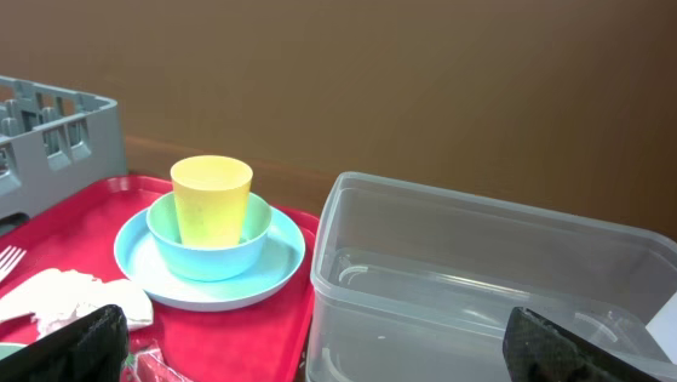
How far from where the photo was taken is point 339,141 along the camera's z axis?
2.007 feet

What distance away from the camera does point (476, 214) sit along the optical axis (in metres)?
0.394

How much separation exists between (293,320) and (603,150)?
0.499 meters

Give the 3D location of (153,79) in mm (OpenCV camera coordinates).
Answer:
(-296, -178, 605)

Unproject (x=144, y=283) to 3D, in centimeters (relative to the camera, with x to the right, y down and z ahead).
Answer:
(-17.1, 8.1, 33.7)

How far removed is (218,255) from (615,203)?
0.578 m

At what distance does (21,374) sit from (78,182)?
1.474 feet

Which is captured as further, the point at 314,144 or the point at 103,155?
the point at 314,144

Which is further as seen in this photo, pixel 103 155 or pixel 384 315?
pixel 103 155

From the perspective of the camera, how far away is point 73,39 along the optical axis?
1.944ft

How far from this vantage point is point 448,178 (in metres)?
0.617

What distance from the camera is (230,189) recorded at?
0.341m

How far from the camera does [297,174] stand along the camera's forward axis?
615 mm

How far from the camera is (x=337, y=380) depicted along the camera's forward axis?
0.282m

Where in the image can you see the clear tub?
[478,291]

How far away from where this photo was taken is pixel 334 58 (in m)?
0.558

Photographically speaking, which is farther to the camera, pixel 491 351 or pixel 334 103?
pixel 334 103

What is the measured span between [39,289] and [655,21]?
0.713 metres
